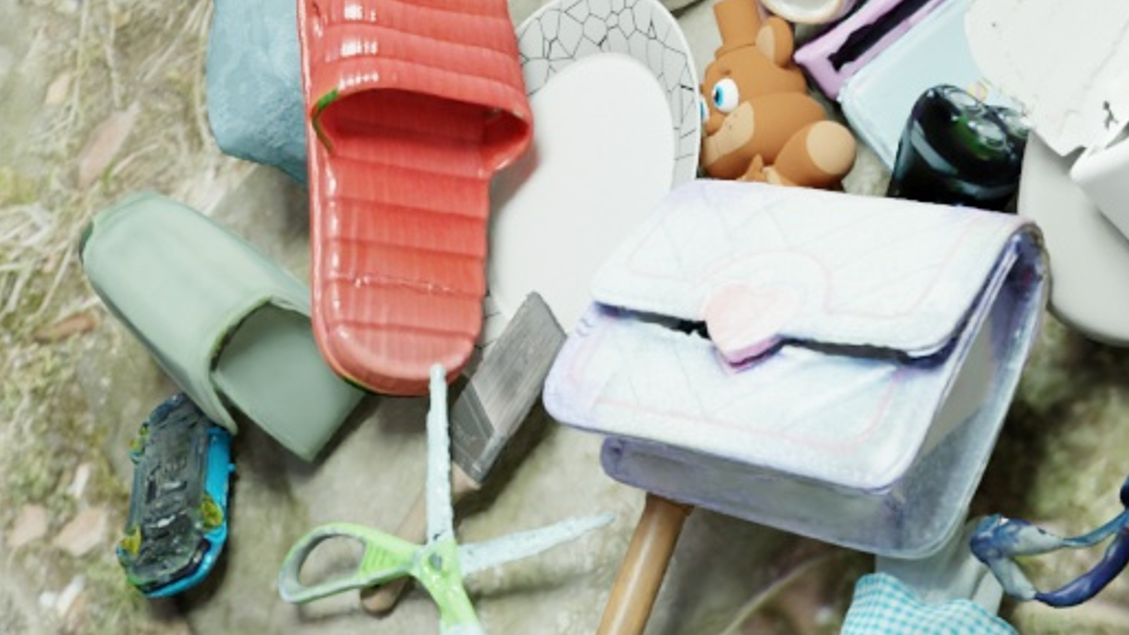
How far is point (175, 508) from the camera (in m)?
0.907
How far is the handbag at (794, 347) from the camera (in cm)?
73.1
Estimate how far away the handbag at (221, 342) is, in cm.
91.9
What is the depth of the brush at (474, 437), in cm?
85.9
